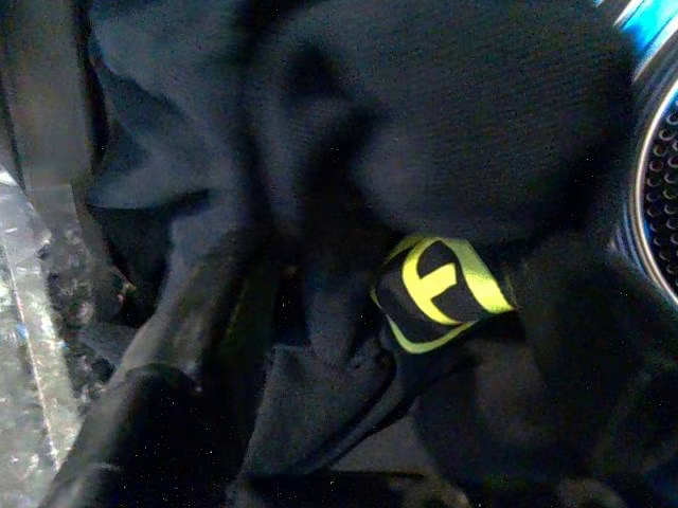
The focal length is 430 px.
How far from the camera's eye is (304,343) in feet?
0.41

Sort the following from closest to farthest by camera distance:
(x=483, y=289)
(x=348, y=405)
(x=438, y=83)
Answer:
1. (x=438, y=83)
2. (x=483, y=289)
3. (x=348, y=405)

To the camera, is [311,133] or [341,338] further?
[341,338]

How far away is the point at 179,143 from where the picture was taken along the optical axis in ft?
0.38

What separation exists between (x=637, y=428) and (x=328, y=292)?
0.229 ft

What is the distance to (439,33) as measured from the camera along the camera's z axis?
0.208 feet

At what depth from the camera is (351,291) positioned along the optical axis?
11.3 centimetres

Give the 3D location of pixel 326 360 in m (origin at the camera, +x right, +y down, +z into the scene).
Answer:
(-0.004, 0.034, 0.130)

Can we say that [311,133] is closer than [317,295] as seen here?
Yes

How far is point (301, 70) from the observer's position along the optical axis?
2.99 inches

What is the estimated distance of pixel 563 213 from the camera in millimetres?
79

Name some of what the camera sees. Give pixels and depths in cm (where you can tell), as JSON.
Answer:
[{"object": "yellow-and-black label", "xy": [440, 285], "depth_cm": 10.4}, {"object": "perforated drum wall", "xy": [657, 191]}]

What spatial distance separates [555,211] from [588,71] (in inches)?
0.94

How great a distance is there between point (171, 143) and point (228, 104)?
4.4 cm

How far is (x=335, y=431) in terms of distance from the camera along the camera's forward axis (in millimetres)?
149

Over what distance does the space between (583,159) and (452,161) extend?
0.02 meters

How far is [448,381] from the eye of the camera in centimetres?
15.5

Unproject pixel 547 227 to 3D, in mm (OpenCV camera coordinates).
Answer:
(39, -4, 80)
